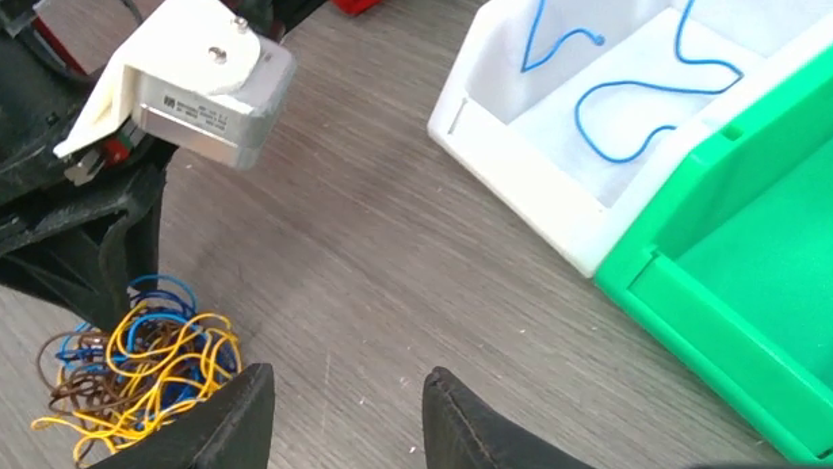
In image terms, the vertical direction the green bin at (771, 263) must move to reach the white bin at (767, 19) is up.
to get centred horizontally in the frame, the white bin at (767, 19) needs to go left.
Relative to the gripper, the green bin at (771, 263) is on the right.
